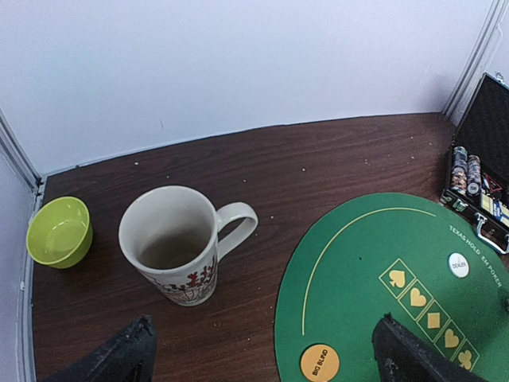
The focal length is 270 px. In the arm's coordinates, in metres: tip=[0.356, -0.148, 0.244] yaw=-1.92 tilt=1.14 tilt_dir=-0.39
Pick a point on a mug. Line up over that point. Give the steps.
Mug: at (170, 227)
Going straight down, the gripper lands at: (248, 371)
Error right in the picture ≈ -0.093 m
Error up in the picture ≈ 0.139 m
Picture right, in the arm's axes = (cos(yaw), sin(yaw)) = (cos(-1.92), sin(-1.92)) = (-0.342, -0.940)
Picture up, in the arm's axes = (-sin(yaw), cos(yaw)) = (0.940, -0.342)
Move = error right · picture right + error up · picture up = -0.093 · (-0.342, -0.940) + 0.139 · (0.940, -0.342) = (0.162, 0.040) m
New position = tip + move = (0.356, -0.148) + (0.162, 0.040) = (0.518, -0.108) m
Length of the move = √(0.162² + 0.040²) = 0.167 m
Lined up to begin with (within 0.02 m)? 0.167 ≥ 0.02, so no
